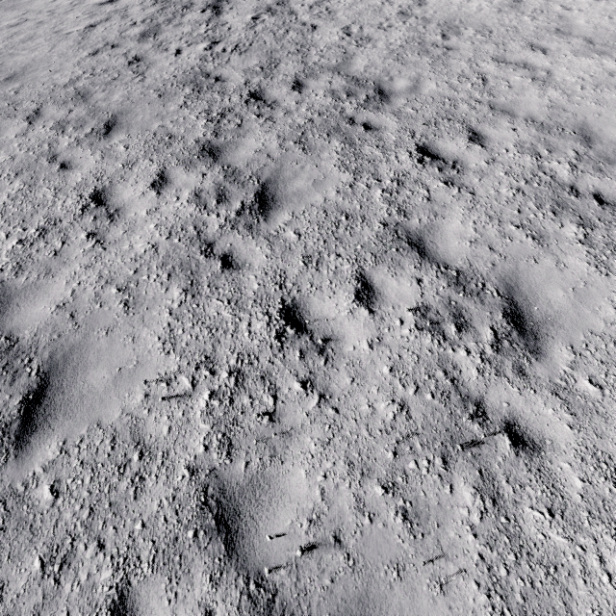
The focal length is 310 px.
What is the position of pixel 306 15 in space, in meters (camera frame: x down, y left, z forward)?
(-9.29, 0.05, 9.80)

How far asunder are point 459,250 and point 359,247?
143 centimetres

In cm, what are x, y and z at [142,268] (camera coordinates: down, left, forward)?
(-58, 238, 444)

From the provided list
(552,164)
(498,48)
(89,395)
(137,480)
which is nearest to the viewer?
(137,480)

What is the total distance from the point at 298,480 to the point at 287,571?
71cm

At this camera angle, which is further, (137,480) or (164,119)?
(164,119)

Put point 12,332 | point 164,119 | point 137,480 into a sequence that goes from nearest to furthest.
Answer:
point 137,480
point 12,332
point 164,119

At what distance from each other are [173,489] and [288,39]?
1102cm

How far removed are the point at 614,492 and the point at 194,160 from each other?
733 cm

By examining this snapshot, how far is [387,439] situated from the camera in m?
3.26

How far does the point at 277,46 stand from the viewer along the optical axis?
27.8ft

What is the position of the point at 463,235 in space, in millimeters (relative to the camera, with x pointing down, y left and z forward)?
(-1082, -2314, 4586)

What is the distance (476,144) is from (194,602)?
7.49 metres

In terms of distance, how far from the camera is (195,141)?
239 inches

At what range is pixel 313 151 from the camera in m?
5.78

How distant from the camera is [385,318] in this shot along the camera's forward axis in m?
3.96

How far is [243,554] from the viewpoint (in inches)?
110

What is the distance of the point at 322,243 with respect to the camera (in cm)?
461

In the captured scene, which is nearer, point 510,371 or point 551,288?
point 510,371

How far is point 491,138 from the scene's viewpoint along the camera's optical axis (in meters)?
5.72

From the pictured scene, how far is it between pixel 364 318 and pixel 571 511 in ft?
8.97

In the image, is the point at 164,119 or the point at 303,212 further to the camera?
the point at 164,119

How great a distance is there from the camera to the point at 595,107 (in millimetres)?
5996
